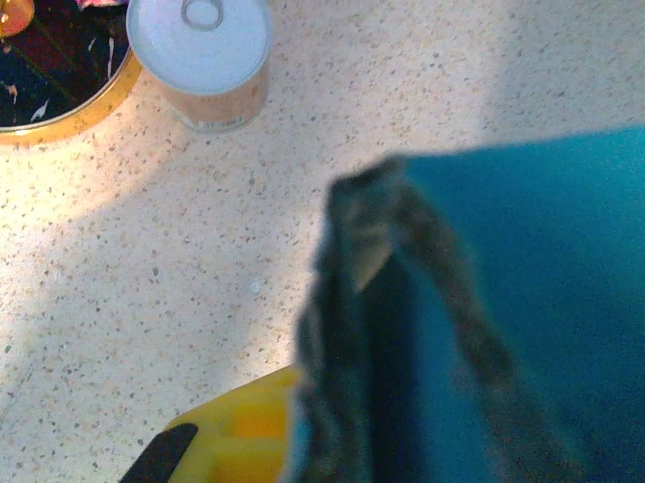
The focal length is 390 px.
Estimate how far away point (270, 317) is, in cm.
26.0
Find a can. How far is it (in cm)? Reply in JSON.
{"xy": [205, 49], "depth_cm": 20.9}
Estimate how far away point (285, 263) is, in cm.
26.5
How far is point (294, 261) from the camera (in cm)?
26.6
